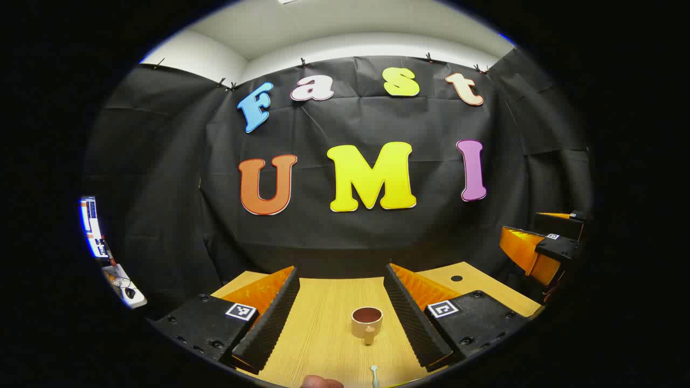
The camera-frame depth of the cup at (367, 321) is 11.4 inches.
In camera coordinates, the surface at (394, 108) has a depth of 25.5 inches.
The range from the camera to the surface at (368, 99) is 25.9 inches.
